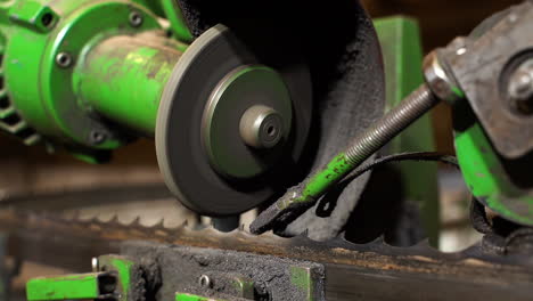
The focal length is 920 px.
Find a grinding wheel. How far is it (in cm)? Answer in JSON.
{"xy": [196, 141], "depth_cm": 71.7}
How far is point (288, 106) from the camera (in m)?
0.76
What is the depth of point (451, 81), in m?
0.59
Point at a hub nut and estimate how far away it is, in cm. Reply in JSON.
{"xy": [261, 127], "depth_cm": 71.6}
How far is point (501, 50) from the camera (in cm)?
57.7
